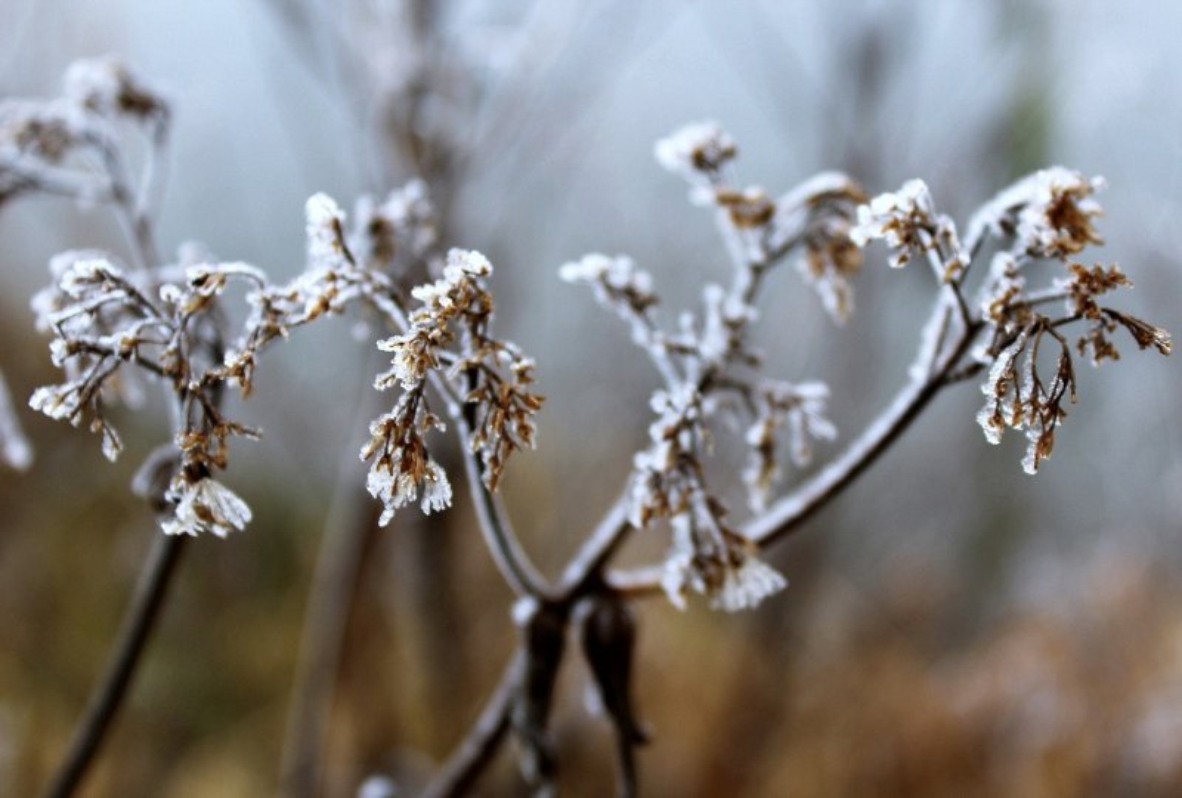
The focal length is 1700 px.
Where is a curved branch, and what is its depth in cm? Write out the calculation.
Position in the image: (859, 452)
Edges: (755, 541), (974, 334)
Size in pixels = √((974 − 755)² + (541 − 334)²) = 301 px
Physical size ≈ 3.2 cm
Distance = focal length × physical size / size in pixels = 1700 × 3.2 / 301 = 18.1 cm
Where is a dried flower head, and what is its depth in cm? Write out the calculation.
Position in the image: (715, 563)
Edges: (671, 522), (763, 599)
Size in pixels = √((763 − 671)² + (599 − 522)²) = 120 px
Physical size ≈ 1.2 cm
Distance = focal length × physical size / size in pixels = 1700 × 1.2 / 120 = 17.0 cm
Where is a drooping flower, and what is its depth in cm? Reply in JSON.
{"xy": [204, 509], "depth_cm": 15.8}
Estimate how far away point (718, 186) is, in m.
0.191
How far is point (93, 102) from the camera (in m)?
0.206
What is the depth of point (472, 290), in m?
0.158
